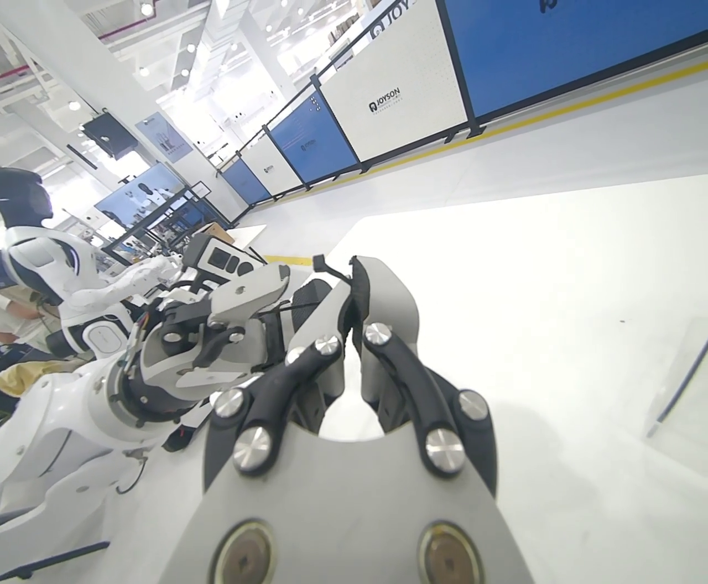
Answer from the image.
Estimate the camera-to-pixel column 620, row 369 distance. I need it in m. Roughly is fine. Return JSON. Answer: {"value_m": 0.2}
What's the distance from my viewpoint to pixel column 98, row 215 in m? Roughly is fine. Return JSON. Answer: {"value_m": 3.5}
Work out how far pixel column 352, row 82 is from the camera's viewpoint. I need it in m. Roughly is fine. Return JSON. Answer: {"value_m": 2.4}
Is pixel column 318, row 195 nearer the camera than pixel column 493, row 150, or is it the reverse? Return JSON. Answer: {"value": "pixel column 493, row 150"}
